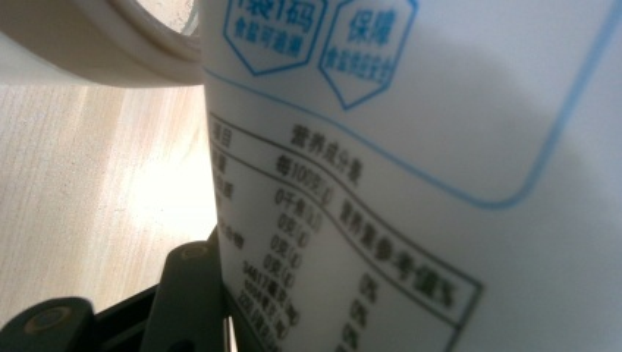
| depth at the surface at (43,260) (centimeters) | 12.7 |
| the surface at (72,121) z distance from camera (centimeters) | 13.6 |
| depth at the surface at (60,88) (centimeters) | 13.0 |
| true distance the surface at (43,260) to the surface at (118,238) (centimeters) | 3.8 |
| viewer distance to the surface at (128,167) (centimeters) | 16.9 |
